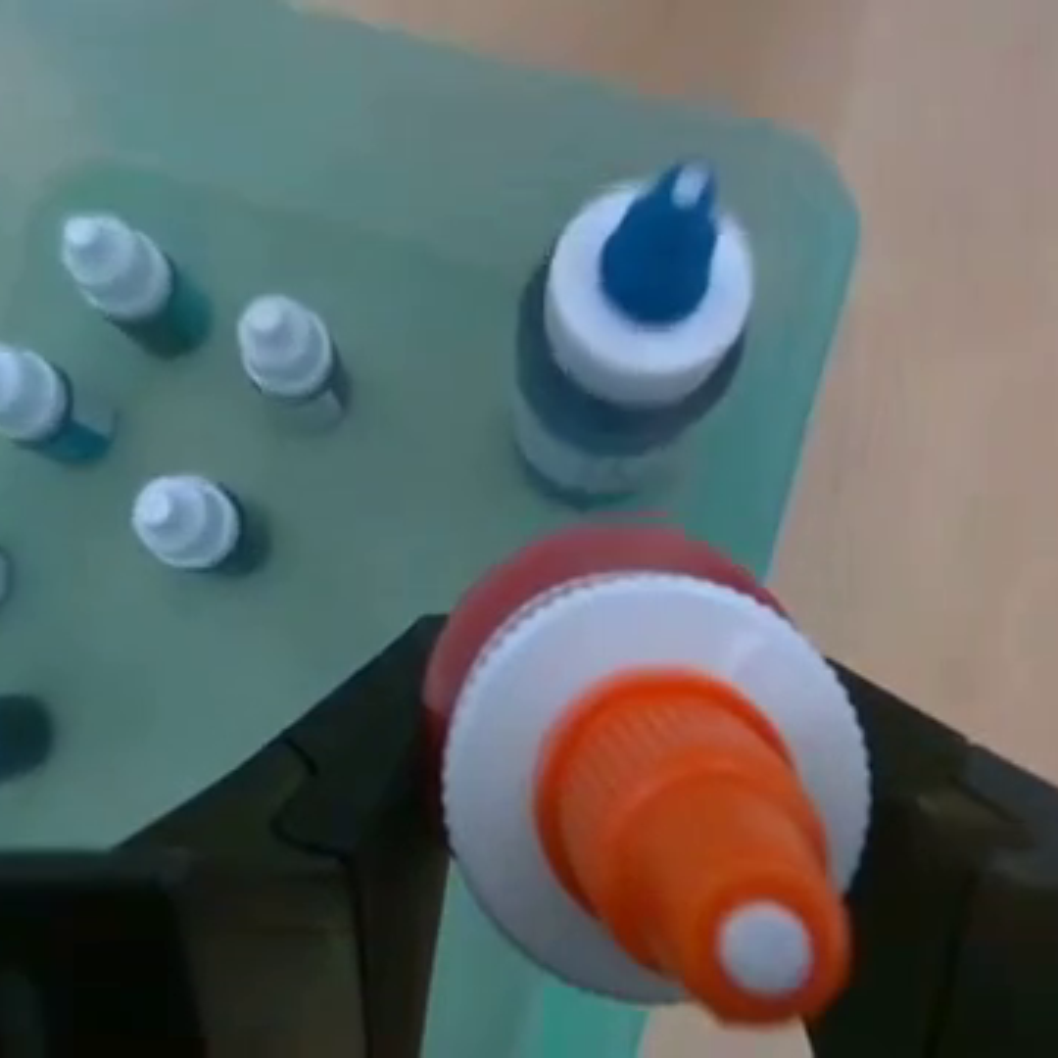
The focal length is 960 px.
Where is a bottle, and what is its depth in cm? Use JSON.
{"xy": [10, 386], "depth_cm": 18.1}
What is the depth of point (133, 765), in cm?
21.2
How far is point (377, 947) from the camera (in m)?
0.073
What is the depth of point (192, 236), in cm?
23.0
